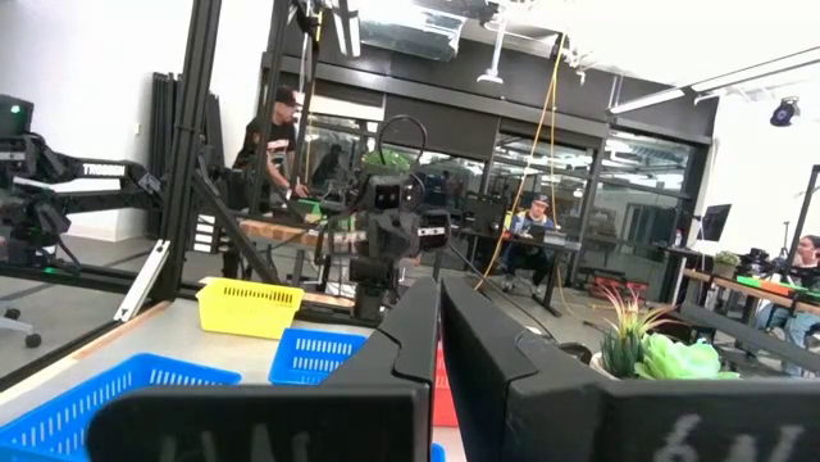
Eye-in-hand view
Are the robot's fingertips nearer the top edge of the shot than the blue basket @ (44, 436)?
Yes.

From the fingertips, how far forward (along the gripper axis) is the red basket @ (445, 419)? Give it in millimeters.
296 mm.

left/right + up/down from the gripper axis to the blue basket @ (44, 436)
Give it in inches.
Left: 11.0 in; down: 7.7 in.

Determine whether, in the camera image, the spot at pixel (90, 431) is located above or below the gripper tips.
Below.

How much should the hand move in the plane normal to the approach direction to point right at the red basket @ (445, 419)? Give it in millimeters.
Right: 34 mm; down: 336 mm.

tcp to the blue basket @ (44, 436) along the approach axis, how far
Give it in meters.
0.138 m.

